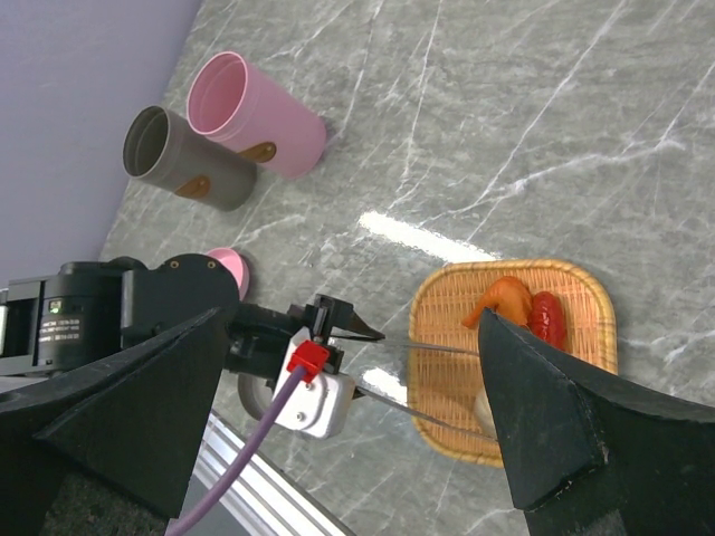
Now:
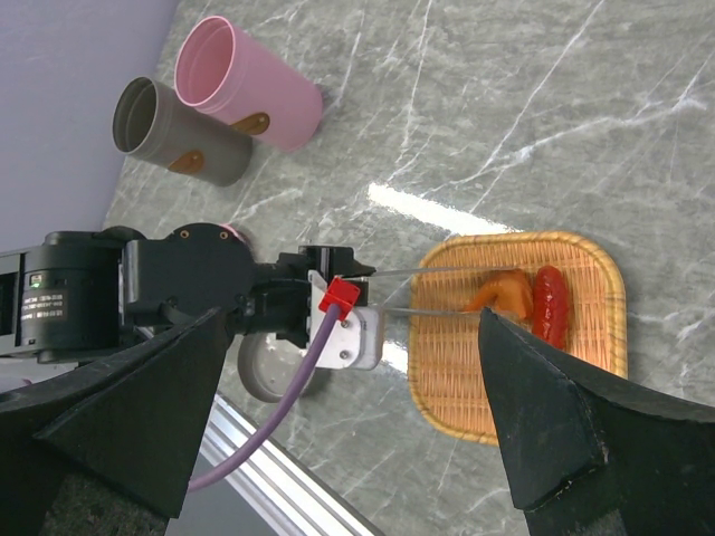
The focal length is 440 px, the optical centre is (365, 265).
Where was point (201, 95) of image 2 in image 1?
[212, 124]
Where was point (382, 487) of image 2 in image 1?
[380, 509]
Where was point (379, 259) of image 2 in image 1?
[379, 284]
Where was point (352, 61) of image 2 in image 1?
[355, 96]
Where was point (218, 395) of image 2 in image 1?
[215, 416]
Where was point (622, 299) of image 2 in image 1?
[612, 324]
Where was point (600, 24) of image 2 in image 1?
[587, 69]
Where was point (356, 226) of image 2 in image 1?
[358, 251]
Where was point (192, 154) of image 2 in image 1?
[199, 180]
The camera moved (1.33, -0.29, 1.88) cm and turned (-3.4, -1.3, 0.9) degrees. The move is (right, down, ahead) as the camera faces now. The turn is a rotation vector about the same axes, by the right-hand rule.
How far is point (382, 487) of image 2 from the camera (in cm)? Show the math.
Match in image 1: (380, 509)
Lens distortion: small
Without the rotation = (380, 509) rotated by (3.4, 1.3, -0.9) degrees = (393, 476)
Shift in x = 393 - 382 = 11 px
Pixels from centre = 393 - 365 = 28 px
Depth = (focal length * move right - pixels from centre * move ahead) / shift = (440 * 1.33 - 28 * 1.88) / 11 = (585.2 - 52.64) / 11 = 532.56 / 11 = 48.4 cm
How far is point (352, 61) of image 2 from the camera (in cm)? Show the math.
Match in image 1: (355, 96)
Lens distortion: small
Without the rotation = (355, 96) rotated by (3.4, 1.3, -0.9) degrees = (362, 65)
Shift in x = 362 - 352 = 10 px
Pixels from centre = 362 - 365 = -3 px
Depth = (focal length * move right - pixels from centre * move ahead) / shift = (440 * 1.33 - (-3) * 1.88) / 10 = (585.2 - (-5.64)) / 10 = 590.84 / 10 = 59.1 cm
